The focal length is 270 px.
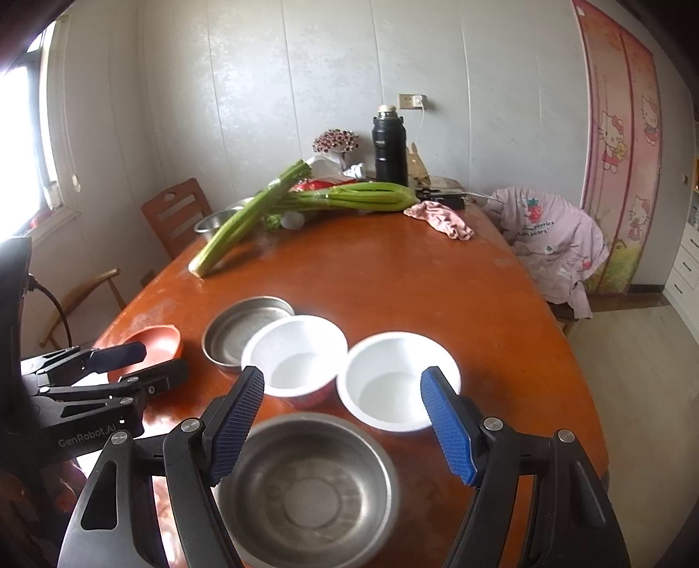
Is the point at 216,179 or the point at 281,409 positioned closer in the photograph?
the point at 281,409

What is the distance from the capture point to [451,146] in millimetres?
1004

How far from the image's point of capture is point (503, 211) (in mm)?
949

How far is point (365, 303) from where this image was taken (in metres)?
0.397

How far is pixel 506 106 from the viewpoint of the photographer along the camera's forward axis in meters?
0.823

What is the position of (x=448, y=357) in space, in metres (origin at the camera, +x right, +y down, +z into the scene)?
(0.097, 0.054, 0.233)

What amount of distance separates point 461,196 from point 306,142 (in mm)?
762

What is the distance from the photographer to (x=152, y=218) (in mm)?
942

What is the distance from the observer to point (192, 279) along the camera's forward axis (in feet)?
1.728

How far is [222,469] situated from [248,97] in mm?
1380

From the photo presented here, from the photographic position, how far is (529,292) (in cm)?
37.0

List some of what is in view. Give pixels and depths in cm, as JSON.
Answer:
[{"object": "steel bowl", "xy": [310, 485], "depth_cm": 19.4}, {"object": "white bowls", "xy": [297, 354], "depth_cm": 31.7}]

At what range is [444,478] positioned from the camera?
0.612ft

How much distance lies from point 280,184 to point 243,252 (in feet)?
0.616

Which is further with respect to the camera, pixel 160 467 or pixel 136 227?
pixel 136 227

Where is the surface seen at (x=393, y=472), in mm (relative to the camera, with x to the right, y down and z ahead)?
(36, 129, 167)

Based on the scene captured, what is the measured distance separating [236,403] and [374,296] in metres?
0.333

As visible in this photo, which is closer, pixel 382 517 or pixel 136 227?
pixel 382 517
